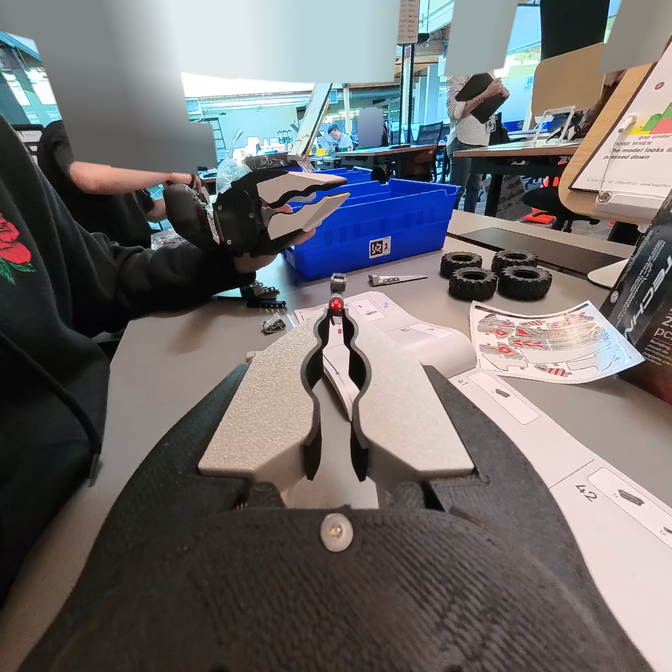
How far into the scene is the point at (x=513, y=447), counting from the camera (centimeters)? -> Roughly 6.8 centimeters.
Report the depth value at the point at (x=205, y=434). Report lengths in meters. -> Estimated at 0.071 meters.
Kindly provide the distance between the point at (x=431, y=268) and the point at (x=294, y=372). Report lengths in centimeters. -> Roughly 41.2 centimeters.
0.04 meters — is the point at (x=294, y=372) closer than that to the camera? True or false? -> False
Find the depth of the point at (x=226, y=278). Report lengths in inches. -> The point at (x=226, y=278) sits about 15.7 inches away.
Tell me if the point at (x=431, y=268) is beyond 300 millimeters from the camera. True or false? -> True
